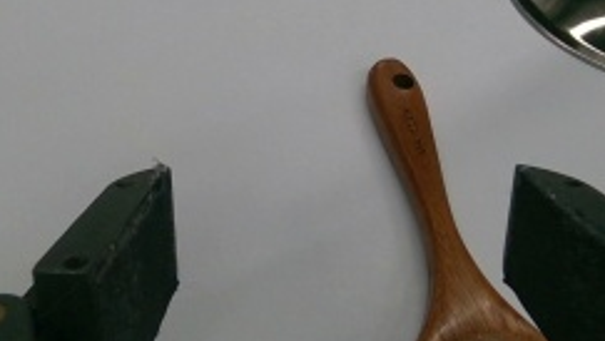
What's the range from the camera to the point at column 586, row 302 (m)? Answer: 0.080 m
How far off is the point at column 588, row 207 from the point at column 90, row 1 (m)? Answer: 0.250 m
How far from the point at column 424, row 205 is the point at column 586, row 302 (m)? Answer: 0.118 m
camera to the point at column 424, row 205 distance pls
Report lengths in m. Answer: 0.197 m
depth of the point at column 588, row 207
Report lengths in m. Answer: 0.085 m
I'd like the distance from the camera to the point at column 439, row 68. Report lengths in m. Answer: 0.257 m
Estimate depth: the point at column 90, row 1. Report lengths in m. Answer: 0.263 m
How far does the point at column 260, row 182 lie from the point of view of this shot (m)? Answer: 0.206 m
